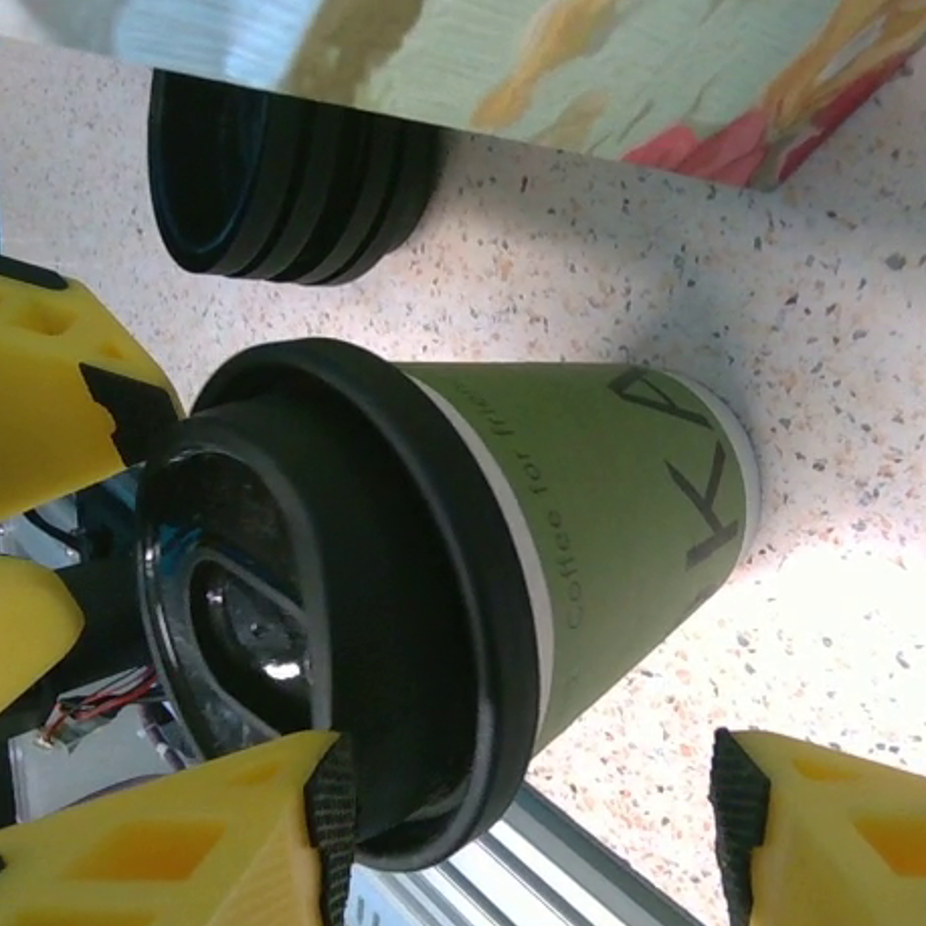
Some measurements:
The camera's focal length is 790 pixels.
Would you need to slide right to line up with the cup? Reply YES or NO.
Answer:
NO
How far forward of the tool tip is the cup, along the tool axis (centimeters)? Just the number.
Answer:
2.0
